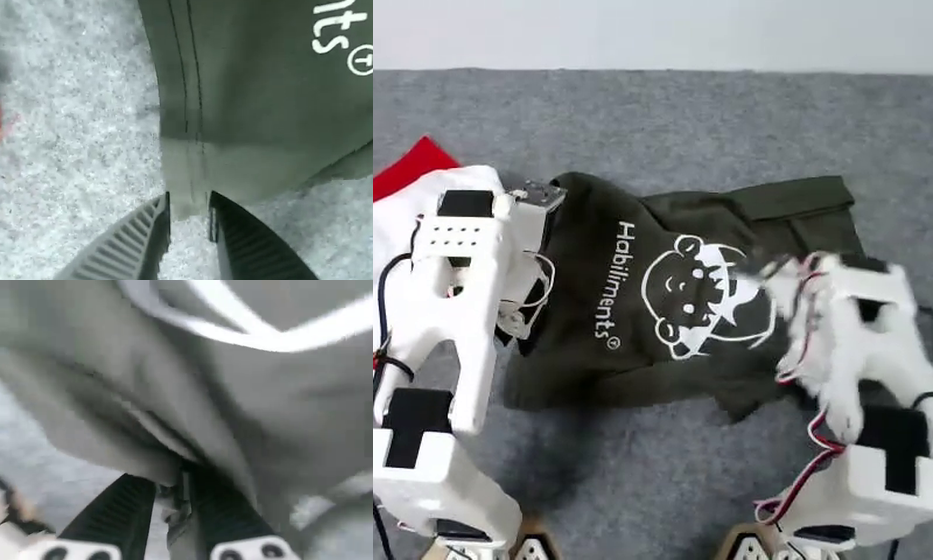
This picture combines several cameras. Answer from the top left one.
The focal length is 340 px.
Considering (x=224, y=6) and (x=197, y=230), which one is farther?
(x=197, y=230)

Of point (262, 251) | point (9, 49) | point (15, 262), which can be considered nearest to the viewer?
point (262, 251)

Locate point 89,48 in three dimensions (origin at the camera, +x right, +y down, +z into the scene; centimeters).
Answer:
(-3.7, -3.5, 13.1)

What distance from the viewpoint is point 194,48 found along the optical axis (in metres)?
0.13

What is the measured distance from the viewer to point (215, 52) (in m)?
0.13

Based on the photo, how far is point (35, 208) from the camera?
16.7 centimetres

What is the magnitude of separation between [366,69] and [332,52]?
0.69 inches

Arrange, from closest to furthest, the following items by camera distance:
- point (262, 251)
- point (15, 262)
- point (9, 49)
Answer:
point (262, 251) < point (9, 49) < point (15, 262)

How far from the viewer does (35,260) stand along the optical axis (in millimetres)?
183

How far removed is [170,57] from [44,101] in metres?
0.06

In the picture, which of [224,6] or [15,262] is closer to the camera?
[224,6]

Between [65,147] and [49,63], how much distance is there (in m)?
0.04

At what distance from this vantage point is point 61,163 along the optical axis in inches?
6.20

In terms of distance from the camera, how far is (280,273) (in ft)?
0.28

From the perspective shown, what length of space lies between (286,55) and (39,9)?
9.4cm

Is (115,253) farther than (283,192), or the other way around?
(283,192)

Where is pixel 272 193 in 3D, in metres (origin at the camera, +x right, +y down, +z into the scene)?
(0.047, 0.029, 0.181)

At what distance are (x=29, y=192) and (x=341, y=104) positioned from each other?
0.15m

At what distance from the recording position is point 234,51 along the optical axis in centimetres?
13.4

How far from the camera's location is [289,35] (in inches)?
5.16

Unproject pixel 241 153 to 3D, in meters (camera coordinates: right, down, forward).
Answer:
(0.026, 0.007, 0.161)

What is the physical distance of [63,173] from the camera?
160 millimetres
